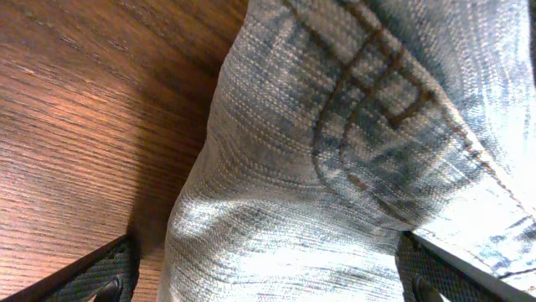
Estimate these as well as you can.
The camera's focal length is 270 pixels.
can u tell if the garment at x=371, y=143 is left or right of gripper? right
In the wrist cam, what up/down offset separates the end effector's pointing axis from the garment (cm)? 4.9 up
